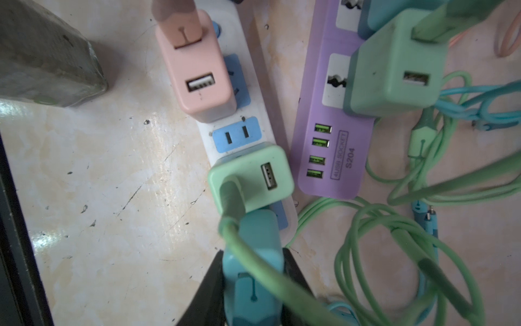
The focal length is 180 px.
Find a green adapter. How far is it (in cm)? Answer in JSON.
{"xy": [397, 66], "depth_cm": 8.4}
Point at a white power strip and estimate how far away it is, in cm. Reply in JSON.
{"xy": [228, 18], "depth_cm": 12.3}
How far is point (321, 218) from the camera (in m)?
0.17
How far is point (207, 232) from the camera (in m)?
0.17
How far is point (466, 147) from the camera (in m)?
0.17
